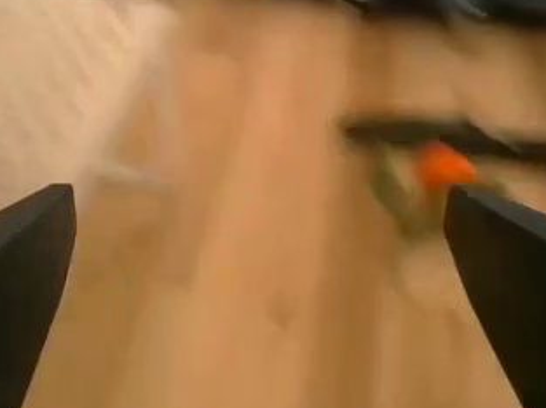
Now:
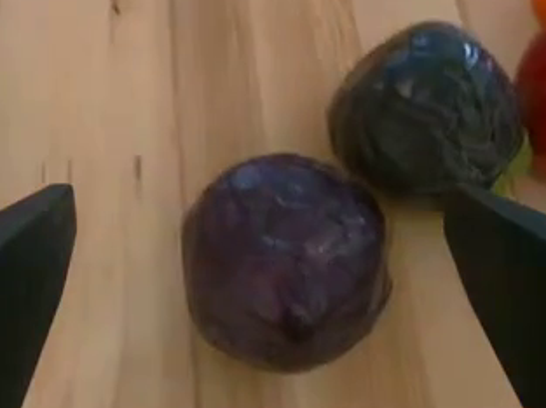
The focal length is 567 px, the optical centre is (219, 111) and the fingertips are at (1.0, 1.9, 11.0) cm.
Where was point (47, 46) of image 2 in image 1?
[219, 330]
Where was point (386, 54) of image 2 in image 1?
out of view
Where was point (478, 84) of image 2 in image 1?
out of view
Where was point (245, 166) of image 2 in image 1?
out of view
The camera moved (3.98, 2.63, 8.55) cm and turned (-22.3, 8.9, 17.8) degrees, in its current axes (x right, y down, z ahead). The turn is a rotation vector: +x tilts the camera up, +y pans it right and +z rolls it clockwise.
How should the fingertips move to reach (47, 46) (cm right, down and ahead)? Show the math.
Same point in image 1: (219, 330)
Lens distortion: small
Corrected for the turn = (219, 330) rotated by (22.3, -8.9, -17.8) degrees = (164, 106)
Disparity in x = 164 - 47 = 117 px
Pixels from centre = 164 - 219 = -55 px
Depth = (focal length × move right - pixels from centre × move ahead) / disparity = (567 × 3.98 - (-55) × 8.55) / 117 = (2256.66 - (-470.25)) / 117 = 2726.91 / 117 = 23.3 cm
Right of the camera = (x - centre x) × depth / focal length = (47 - 219) × 23.3 / 567 = -7.1 cm
Down from the camera = (y - centre y) × depth / focal length = (46 - 111) × 23.3 / 567 = -2.7 cm
Offset = (right, down, depth) - fingertips = (-7.1, -2.7, 23.3) - (1.0, 1.9, 11.0) = (-8.1, -4.6, 12.3) cm
Between the fingers? no
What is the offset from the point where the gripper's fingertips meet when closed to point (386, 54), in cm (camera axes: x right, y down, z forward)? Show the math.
Same point in image 1: out of view, so can't triangulate
Depth ≈ 17.5 cm
Right of the camera = (x - centre x) × depth / focal length = (386 - 219) × 17.5 / 567 = 5.2 cm
Down from the camera = (y - centre y) × depth / focal length = (54 - 111) × 17.5 / 567 = -1.8 cm
Offset = (right, down, depth) - fingertips = (5.2, -1.8, 17.5) - (1.0, 1.9, 11.0) = (4.2, -3.7, 6.5) cm
Between the fingers? no
